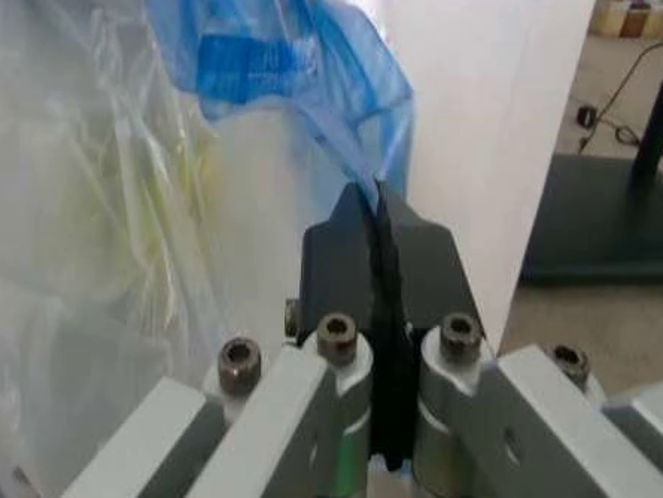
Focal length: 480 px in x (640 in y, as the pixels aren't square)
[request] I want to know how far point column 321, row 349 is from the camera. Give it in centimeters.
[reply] Around 8.9 centimeters
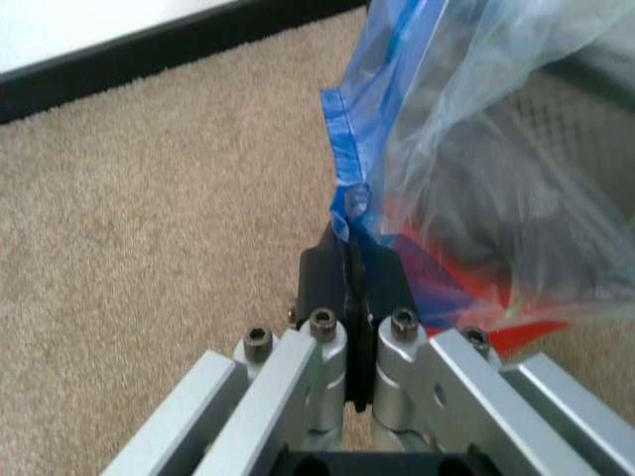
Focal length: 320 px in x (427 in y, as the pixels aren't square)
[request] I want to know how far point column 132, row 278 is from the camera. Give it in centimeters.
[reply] Around 35.3 centimeters
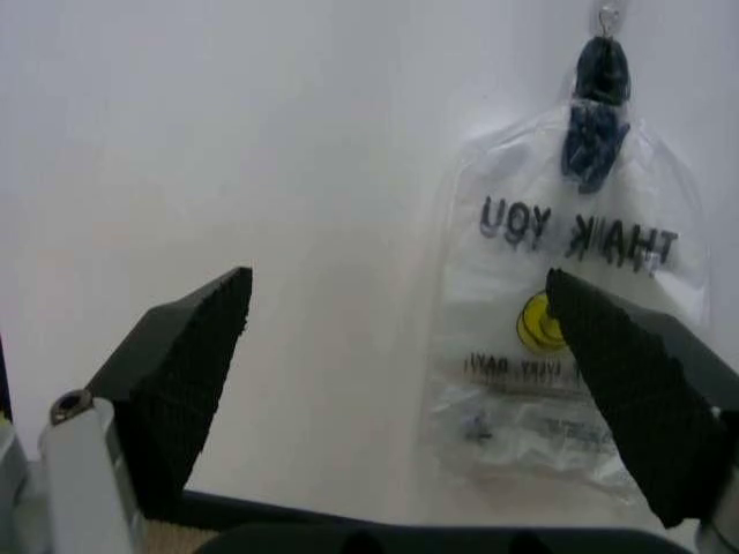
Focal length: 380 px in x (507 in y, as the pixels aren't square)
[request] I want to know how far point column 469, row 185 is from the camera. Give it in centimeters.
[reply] Around 44.9 centimeters
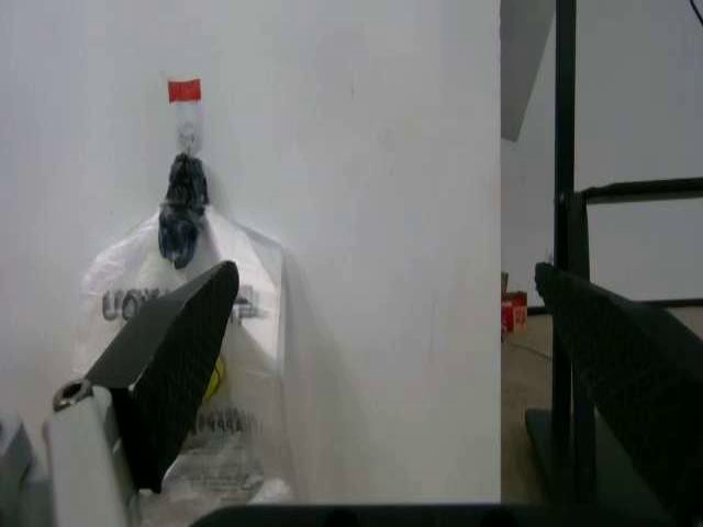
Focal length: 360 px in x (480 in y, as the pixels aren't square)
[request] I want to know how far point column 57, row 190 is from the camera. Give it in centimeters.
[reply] Around 55.4 centimeters
